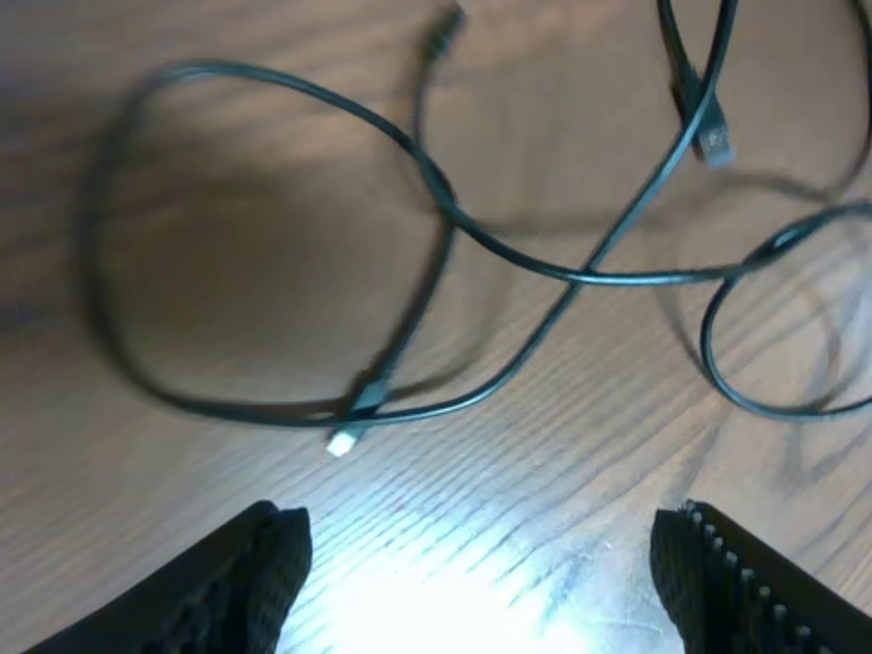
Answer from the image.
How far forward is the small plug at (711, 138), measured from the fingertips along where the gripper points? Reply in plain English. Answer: In the gripper's forward direction, the gap from the tips to the small plug at (711, 138) measures 21.9 cm.
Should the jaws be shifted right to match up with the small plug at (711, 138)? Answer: yes
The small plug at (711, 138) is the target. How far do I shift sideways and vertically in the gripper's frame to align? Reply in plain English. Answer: Aligning the claw with the small plug at (711, 138) in the gripper frame takes 10.8 cm right and 3.0 cm up.
